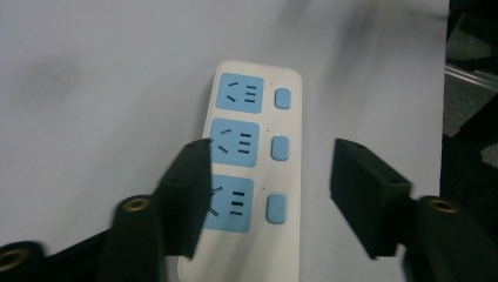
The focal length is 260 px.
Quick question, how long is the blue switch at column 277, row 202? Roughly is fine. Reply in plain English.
Estimated 2 centimetres.

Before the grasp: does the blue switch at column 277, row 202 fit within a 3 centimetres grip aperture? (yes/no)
yes

